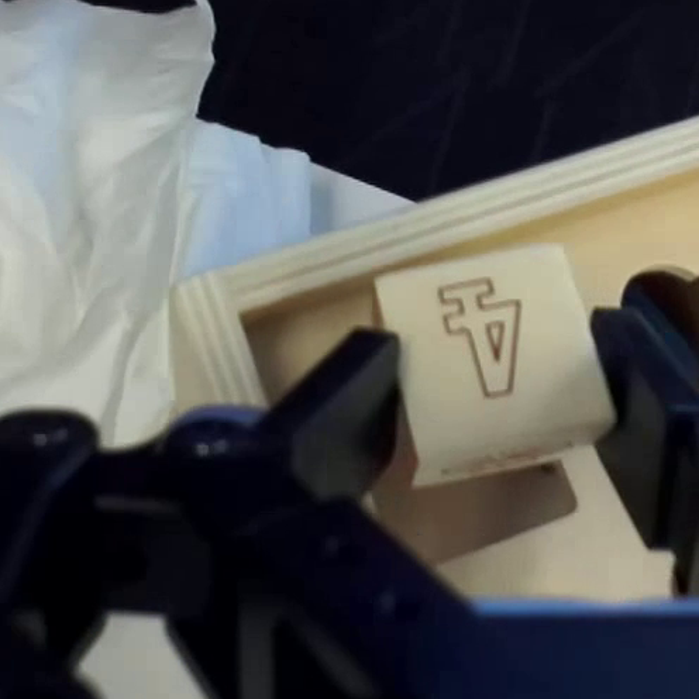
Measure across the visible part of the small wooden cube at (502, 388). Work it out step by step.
Actual span: about 3.4 cm
Edges: (474, 255), (519, 468)
Apparent span = sqrt((519 - 474)^2 + (468 - 255)^2) = 218 px
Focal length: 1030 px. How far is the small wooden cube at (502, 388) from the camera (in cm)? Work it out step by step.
Depth = focal length * actual span / apparent span = 1030 * 3.4 / 218 = 16.1 cm
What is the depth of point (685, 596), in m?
0.131
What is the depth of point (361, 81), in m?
1.331
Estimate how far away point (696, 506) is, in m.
0.122
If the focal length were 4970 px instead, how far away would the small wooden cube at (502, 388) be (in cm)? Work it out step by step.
Depth = focal length * actual span / apparent span = 4970 * 3.4 / 218 = 77.5 cm
